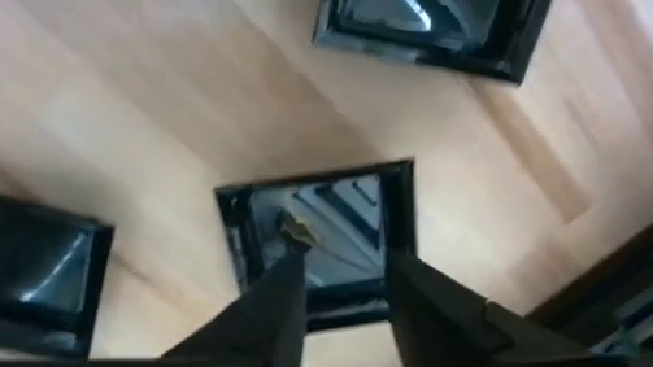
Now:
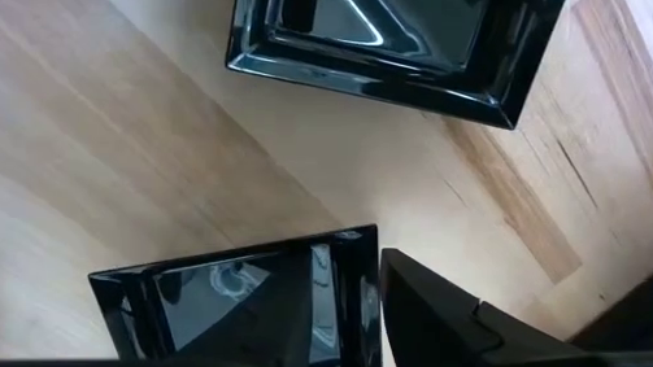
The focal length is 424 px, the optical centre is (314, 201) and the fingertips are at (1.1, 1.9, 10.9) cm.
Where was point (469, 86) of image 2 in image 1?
[488, 54]
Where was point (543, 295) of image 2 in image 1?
[557, 231]
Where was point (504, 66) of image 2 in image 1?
[515, 38]
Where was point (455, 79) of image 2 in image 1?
[477, 50]
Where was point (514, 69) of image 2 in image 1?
[523, 40]
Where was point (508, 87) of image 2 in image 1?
[516, 53]
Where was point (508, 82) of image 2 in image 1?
[517, 50]
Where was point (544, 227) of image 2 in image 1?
[556, 172]
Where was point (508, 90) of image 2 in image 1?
[516, 55]
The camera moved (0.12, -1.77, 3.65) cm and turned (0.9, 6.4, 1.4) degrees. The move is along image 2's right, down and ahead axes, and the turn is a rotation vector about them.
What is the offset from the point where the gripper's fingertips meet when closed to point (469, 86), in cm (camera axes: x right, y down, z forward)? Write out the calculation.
Same point in image 1: (488, 54)
Lens distortion: small
Corrected for the turn = (488, 54) rotated by (-0.9, -6.4, -1.4) degrees = (431, 63)
Shift in x = 431 - 469 = -38 px
Pixels from centre = 431 - 314 = 117 px
Depth = (focal length * move right - pixels from centre * move ahead) / shift = (424 * 0.12 - 117 * 3.65) / (-38) = (50.88 - 427.05) / (-38) = -376.17 / (-38) = 9.9 cm
Right of the camera = (x - centre x) * depth / focal length = (469 - 314) * 9.9 / 424 = 3.6 cm
Down from the camera = (y - centre y) * depth / focal length = (86 - 201) * 9.9 / 424 = -2.7 cm
From the fingertips = (right, down, depth) - fingertips = (3.6, -2.7, 9.9) - (1.1, 1.9, 10.9) = (2.5, -4.6, -1.0) cm
Between the fingers? no
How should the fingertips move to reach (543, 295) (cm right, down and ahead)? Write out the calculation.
Same point in image 1: (557, 231)
Lens distortion: small
Corrected for the turn = (557, 231) rotated by (-0.9, -6.4, -1.4) degrees = (499, 231)
Shift in y = 231 - 295 = -64 px
Pixels from centre = 231 - 201 = 30 px
Depth = (focal length * move down - pixels from centre * move ahead) / shift = (424 * (-1.77) - 30 * 3.65) / (-64) = (-750.48 - 109.5) / (-64) = -859.98 / (-64) = 13.4 cm
Right of the camera = (x - centre x) * depth / focal length = (543 - 314) * 13.4 / 424 = 7.2 cm
Down from the camera = (y - centre y) * depth / focal length = (295 - 201) * 13.4 / 424 = 3.0 cm
From the fingertips = (right, down, depth) - fingertips = (7.2, 3.0, 13.4) - (1.1, 1.9, 10.9) = (6.1, 1.1, 2.5) cm
Between the fingers? no
